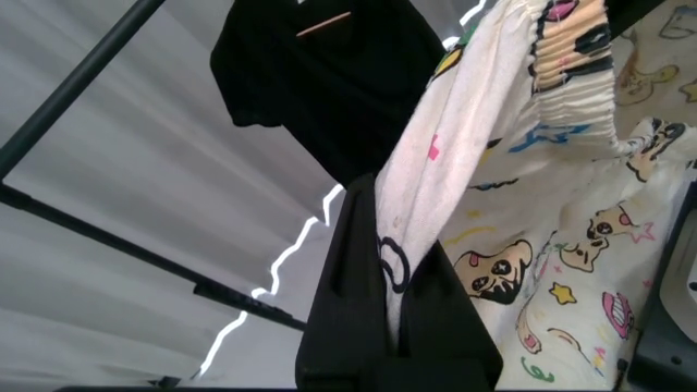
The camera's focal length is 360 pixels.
[INFO] the spot at (x=132, y=211) distance to camera (m): 1.28
[INFO] the spot at (x=285, y=210) depth estimate (m): 1.69
[INFO] est. distance the spot at (x=685, y=246) to the spot at (x=285, y=210) (m): 1.49
[INFO] camera proximity the spot at (x=685, y=246) vs the spot at (x=24, y=325): spot at (x=685, y=246)
[INFO] the spot at (x=199, y=63) camera distance (m): 1.22
[INFO] d(the spot at (x=239, y=284), the spot at (x=24, y=325)) (m): 0.74
[INFO] depth to the spot at (x=239, y=284) (m): 1.62
[INFO] the spot at (x=215, y=264) distance to camera (m): 1.53
